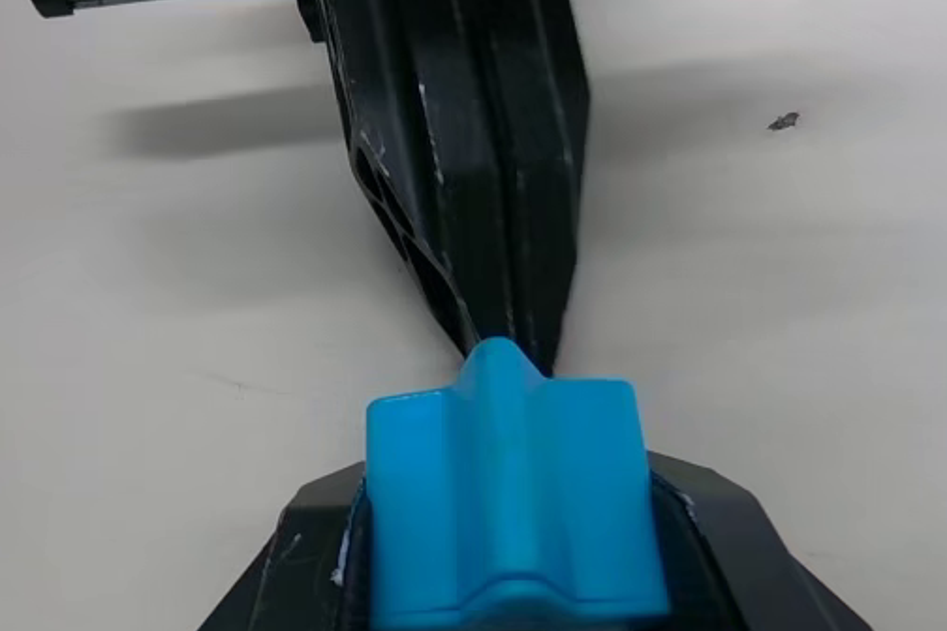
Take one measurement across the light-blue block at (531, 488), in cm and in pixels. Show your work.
Actual size ≈ 3.1 cm
Opposite edges: (368, 497), (648, 482)
Size in pixels = sqrt((648 - 368)^2 + (497 - 482)^2) = 280 px
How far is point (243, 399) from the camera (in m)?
0.12
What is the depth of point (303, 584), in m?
0.07
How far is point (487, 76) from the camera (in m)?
0.10
